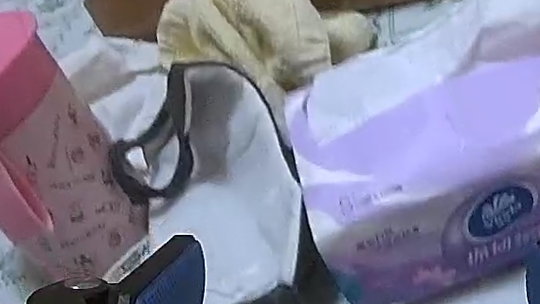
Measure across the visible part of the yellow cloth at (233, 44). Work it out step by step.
Real size ~ 13.3 cm
Endpoints: (158, 62), (362, 16)
Size in pixels = sqrt((362 - 158)**2 + (62 - 16)**2) = 209 px
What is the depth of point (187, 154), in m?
0.373
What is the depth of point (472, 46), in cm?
27.7
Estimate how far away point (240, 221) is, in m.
0.358
